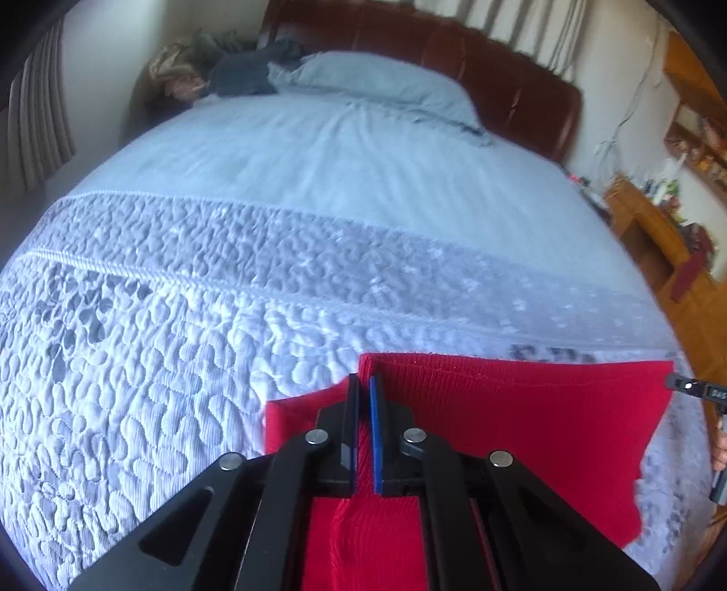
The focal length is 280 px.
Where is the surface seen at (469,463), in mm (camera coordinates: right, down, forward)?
(33, 47, 72)

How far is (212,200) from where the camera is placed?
0.330 m

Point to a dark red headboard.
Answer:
(500, 68)

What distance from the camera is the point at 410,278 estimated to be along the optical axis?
1.102 feet

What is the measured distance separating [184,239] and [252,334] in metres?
0.162

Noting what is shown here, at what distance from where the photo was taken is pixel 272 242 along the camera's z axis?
0.313 m

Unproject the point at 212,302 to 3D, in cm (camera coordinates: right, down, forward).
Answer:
(-14.3, -0.7, 23.9)

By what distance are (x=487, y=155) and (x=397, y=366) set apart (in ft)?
3.073

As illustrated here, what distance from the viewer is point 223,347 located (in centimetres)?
21.6

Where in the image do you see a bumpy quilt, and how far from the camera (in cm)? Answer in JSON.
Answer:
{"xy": [158, 363], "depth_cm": 18.5}

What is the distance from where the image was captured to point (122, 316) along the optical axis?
195 mm

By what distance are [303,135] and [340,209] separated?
30.6cm

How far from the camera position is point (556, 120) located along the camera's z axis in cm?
103.5

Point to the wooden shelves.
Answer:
[698, 154]

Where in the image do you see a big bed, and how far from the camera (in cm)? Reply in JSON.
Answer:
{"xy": [318, 172], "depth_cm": 44.4}

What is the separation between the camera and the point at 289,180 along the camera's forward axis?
409mm

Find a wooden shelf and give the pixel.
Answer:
(654,223)

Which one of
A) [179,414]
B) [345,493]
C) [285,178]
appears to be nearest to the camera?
[345,493]

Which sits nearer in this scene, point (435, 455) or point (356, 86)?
point (435, 455)

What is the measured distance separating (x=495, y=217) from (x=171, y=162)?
2.137 ft

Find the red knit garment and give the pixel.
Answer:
(522, 418)

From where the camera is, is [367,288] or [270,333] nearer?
[270,333]

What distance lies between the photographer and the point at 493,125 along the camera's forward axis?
3.669 feet
